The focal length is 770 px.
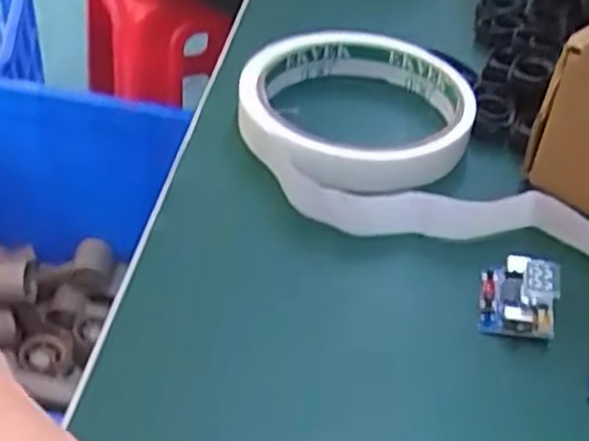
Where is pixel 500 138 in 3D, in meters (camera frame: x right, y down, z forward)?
(0.083, -0.033, 0.309)

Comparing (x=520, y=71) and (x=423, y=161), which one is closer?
(x=423, y=161)

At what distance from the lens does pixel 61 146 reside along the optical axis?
3.197ft

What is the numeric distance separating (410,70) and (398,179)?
0.245ft

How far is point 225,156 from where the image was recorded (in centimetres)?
29.1

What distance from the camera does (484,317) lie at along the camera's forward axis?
0.233 meters

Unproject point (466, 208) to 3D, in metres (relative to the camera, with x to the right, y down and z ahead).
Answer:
(0.057, -0.004, 0.255)

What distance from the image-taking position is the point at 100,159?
0.968 metres

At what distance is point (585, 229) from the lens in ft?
0.834

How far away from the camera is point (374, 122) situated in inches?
13.16

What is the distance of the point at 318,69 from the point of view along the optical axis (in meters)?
0.337

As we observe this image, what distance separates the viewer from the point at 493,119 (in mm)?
314

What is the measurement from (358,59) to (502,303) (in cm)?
14.5

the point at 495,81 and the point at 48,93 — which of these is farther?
the point at 48,93

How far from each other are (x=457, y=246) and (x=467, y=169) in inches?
1.86

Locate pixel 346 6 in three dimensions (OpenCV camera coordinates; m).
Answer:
(0.030, -0.122, 0.439)

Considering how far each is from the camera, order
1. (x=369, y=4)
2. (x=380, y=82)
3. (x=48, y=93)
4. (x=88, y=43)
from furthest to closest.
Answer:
(x=88, y=43), (x=48, y=93), (x=369, y=4), (x=380, y=82)

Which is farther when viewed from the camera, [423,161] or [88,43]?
[88,43]

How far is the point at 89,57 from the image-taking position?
1.247 meters

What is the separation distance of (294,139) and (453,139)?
59mm

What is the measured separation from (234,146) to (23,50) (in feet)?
3.448

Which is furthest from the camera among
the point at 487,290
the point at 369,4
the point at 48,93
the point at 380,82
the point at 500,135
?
the point at 48,93

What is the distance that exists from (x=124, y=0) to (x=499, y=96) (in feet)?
2.664
